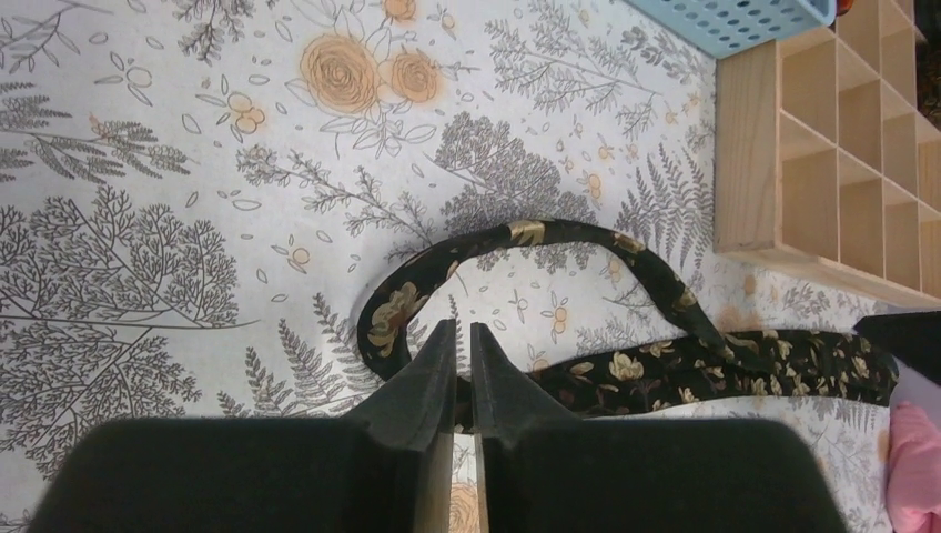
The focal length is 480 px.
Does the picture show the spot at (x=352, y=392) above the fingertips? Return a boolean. False.
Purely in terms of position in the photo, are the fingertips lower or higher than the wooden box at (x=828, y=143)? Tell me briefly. The fingertips are lower in the photo.
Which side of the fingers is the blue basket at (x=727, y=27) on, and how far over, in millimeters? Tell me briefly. For the blue basket: 201 millimeters right.
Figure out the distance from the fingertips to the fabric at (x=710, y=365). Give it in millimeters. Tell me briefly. Around 302 millimeters, I'd say.
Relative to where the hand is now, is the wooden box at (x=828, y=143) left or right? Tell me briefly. Right, judging by the image.
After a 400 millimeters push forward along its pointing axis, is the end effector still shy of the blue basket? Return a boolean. false
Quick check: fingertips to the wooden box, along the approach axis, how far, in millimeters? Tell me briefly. 280 millimeters in the pointing direction.
